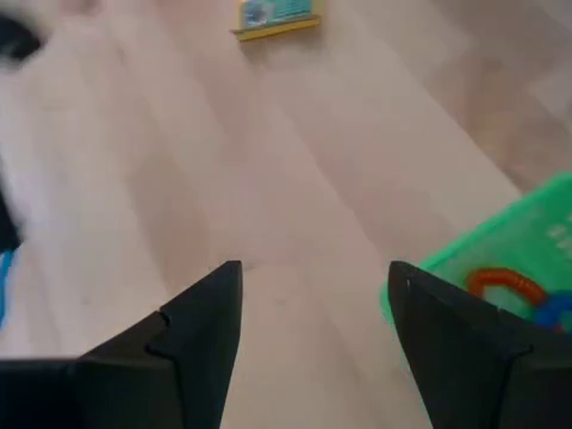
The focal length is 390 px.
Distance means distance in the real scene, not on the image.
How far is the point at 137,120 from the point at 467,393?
331 mm

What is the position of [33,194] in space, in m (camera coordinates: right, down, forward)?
(-0.226, -0.018, 0.343)

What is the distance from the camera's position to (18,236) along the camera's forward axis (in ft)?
0.76

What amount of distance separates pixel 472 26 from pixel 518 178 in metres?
0.12

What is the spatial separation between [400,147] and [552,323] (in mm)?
135

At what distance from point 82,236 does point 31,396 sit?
0.32 meters

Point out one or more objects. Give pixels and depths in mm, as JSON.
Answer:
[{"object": "green basket", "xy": [548, 256], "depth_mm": 219}]

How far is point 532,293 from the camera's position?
0.689 ft

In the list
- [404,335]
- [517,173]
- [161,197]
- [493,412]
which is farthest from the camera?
[161,197]

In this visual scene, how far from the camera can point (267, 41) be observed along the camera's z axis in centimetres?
32.4

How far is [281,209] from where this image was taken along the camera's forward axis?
0.902 feet

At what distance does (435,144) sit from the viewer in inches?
10.19

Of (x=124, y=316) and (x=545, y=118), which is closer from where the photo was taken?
(x=545, y=118)

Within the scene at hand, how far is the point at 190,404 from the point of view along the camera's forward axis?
0.06 metres

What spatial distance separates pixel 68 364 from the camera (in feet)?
0.11

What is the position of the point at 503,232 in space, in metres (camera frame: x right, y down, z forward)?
(0.111, 0.009, 0.196)

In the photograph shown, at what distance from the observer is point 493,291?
0.22 metres

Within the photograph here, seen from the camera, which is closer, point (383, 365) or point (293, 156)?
point (383, 365)
